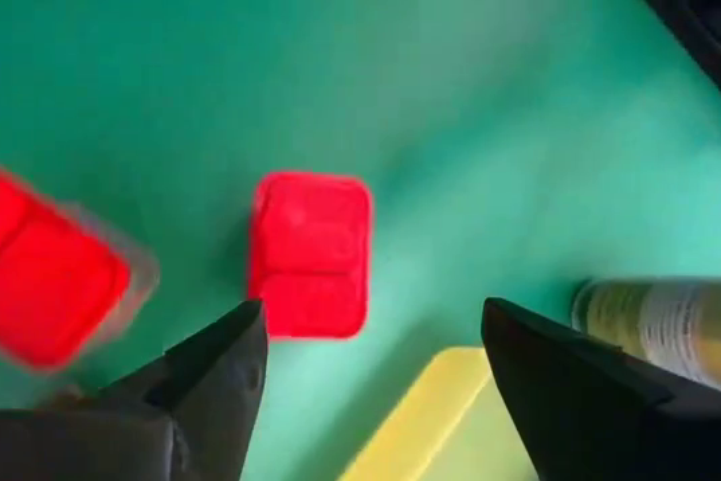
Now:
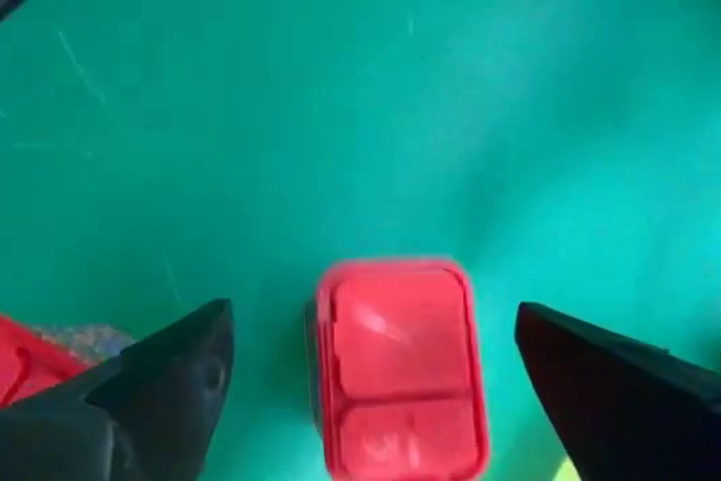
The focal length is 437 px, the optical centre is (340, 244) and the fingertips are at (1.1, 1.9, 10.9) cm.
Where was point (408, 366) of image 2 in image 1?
[317, 250]
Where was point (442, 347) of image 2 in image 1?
[344, 240]
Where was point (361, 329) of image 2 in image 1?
[285, 220]
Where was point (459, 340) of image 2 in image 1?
[358, 237]
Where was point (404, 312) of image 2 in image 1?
[319, 212]
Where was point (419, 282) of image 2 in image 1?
[332, 191]
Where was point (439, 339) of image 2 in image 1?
[343, 234]
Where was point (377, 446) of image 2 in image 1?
[286, 303]
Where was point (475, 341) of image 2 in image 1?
[369, 240]
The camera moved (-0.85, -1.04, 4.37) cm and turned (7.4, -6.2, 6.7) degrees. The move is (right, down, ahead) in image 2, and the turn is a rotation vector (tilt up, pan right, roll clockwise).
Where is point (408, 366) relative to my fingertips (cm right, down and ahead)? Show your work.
Match in image 1: (317, 250)
Lens distortion: small
With the camera's turn undone = (317, 250) rotated by (-7.4, 6.2, -6.7) degrees = (368, 307)
Shift in y = 307 - 366 = -59 px
Pixels from centre = 307 - 244 = 63 px
Depth = (focal length · move down - pixels from centre · move ahead) / shift = (437 · (-1.04) - 63 · 4.37) / (-59) = (-454.48 - 275.31) / (-59) = -729.79 / (-59) = 12.4 cm
Right of the camera = (x - centre x) · depth / focal length = (408 - 340) · 12.4 / 437 = 1.9 cm
Down from the camera = (y - centre y) · depth / focal length = (366 - 244) · 12.4 / 437 = 3.5 cm
From the fingertips = (right, down, depth) - fingertips = (1.9, 3.5, 12.4) - (1.1, 1.9, 10.9) = (0.8, 1.6, 1.5) cm
Between the fingers? no
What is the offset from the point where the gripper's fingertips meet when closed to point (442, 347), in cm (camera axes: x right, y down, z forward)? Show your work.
Match in image 1: (344, 240)
Lens distortion: small
With the camera's turn undone = (344, 240) rotated by (-7.4, 6.2, -6.7) degrees = (395, 294)
Shift in y = 294 - 347 = -53 px
Pixels from centre = 294 - 244 = 50 px
Depth = (focal length · move down - pixels from centre · move ahead) / shift = (437 · (-1.04) - 50 · 4.37) / (-53) = (-454.48 - 218.5) / (-53) = -672.98 / (-53) = 12.7 cm
Right of the camera = (x - centre x) · depth / focal length = (442 - 340) · 12.7 / 437 = 3.0 cm
Down from the camera = (y - centre y) · depth / focal length = (347 - 244) · 12.7 / 437 = 3.0 cm
From the fingertips = (right, down, depth) - fingertips = (3.0, 3.0, 12.7) - (1.1, 1.9, 10.9) = (1.9, 1.1, 1.8) cm
Between the fingers? maybe
